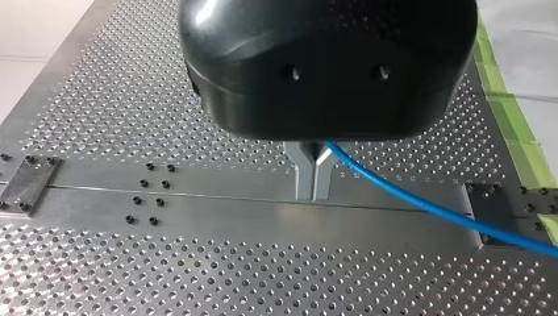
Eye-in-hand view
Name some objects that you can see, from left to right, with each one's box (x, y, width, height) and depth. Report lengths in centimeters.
metal plate: [0, 190, 558, 126]; 48.6 cm
green tape: [474, 17, 83, 171]; 60.0 cm

